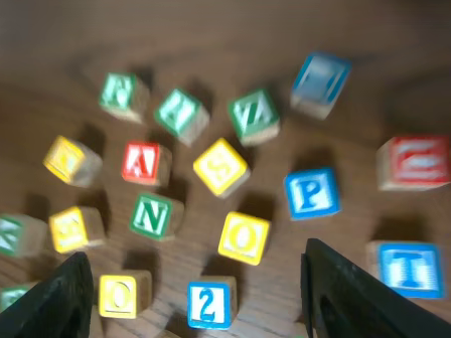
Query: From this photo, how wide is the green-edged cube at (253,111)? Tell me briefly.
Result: 32mm wide.
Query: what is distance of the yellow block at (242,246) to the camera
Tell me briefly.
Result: About 225mm.
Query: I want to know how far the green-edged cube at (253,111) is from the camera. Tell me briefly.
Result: I'd say 241mm.
